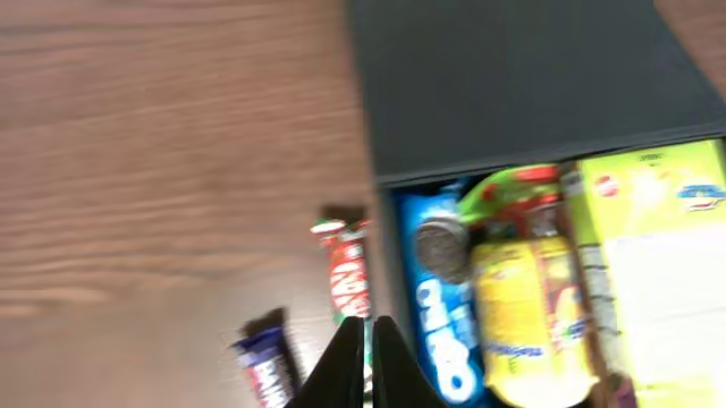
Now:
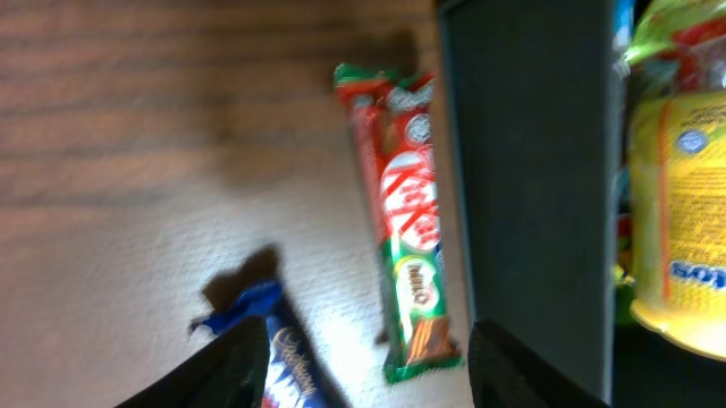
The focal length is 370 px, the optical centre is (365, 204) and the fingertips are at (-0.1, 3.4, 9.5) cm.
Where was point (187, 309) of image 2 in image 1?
[230, 338]
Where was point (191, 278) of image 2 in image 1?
[235, 321]
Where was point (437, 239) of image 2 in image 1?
[367, 313]
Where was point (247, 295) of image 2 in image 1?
[262, 334]
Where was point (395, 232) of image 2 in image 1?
[339, 307]
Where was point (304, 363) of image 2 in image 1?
[289, 379]
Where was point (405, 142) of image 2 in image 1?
[347, 257]
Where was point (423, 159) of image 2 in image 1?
[358, 267]
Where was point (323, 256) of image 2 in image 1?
[308, 318]
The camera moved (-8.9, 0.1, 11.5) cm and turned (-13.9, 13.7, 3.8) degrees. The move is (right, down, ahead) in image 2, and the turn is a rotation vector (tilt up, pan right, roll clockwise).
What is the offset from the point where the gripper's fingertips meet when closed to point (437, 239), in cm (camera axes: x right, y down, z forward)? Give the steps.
Match in image 1: (367, 313)
Lens distortion: small
Without the rotation = (367, 313) rotated by (13.9, -13.7, -3.8) degrees = (283, 224)
Parallax in x = 283 − 437 = -154 px
Pixels from centre = 283 − 365 = -82 px
Depth = (focal length × move right − pixels from centre × move ahead) ÷ parallax = (370 × (-8.9) − (-82) × 11.5) ÷ (-154) = (-3293 − (-943)) ÷ (-154) = -2350 ÷ (-154) = 15.3 cm
Right of the camera = (x − centre x) × depth ÷ focal length = (437 − 365) × 15.3 ÷ 370 = 3.0 cm
Down from the camera = (y − centre y) × depth ÷ focal length = (239 − 204) × 15.3 ÷ 370 = 1.4 cm
Offset = (right, down, depth) − fingertips = (3.0, 1.4, 15.3) − (-0.1, 3.4, 9.5) = (3.1, -2.0, 5.8) cm
Between the fingers? no
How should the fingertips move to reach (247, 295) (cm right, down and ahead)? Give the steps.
Match in image 1: (262, 334)
Lens distortion: small
Without the rotation = (262, 334) rotated by (13.9, -13.7, -3.8) degrees = (174, 256)
Parallax in x = 174 − 247 = -73 px
Pixels from centre = 174 − 365 = -191 px
Depth = (focal length × move right − pixels from centre × move ahead) ÷ parallax = (370 × (-8.9) − (-191) × 11.5) ÷ (-73) = (-3293 − (-2196.5)) ÷ (-73) = -1096.5 ÷ (-73) = 15.0 cm
Right of the camera = (x − centre x) × depth ÷ focal length = (247 − 365) × 15.0 ÷ 370 = -4.8 cm
Down from the camera = (y − centre y) × depth ÷ focal length = (295 − 204) × 15.0 ÷ 370 = 3.7 cm
Offset = (right, down, depth) − fingertips = (-4.8, 3.7, 15.0) − (-0.1, 3.4, 9.5) = (-4.7, 0.3, 5.5) cm
Between the fingers? no
